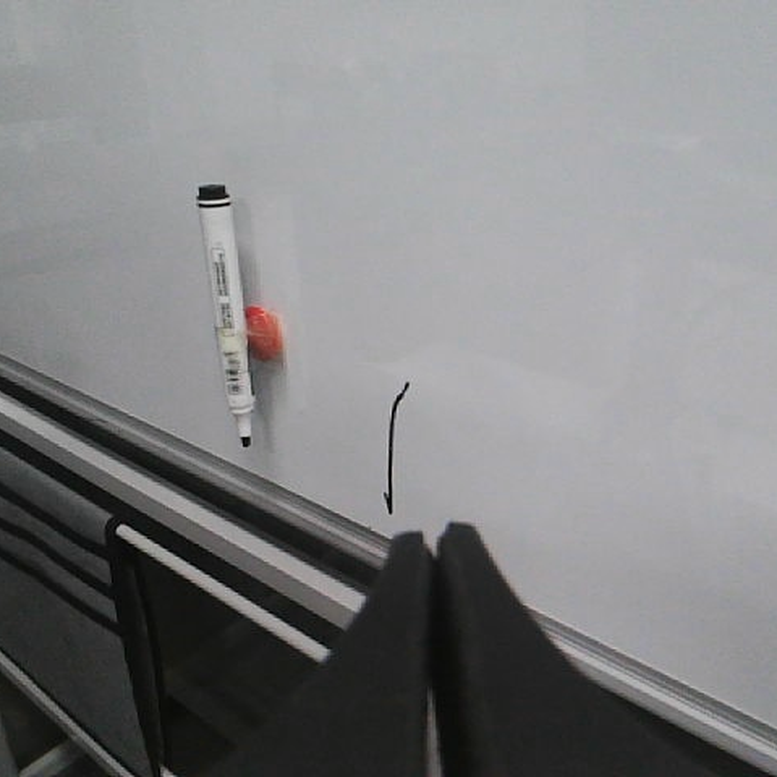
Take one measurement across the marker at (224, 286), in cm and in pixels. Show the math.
Physical span ~ 14.0 cm
Edges: (212, 186), (244, 446)
Span in pixels = sqrt((244 - 212)**2 + (446 - 186)**2) = 262 px
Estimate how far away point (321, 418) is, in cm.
40.8
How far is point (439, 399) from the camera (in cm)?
35.3
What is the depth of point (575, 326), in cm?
29.7
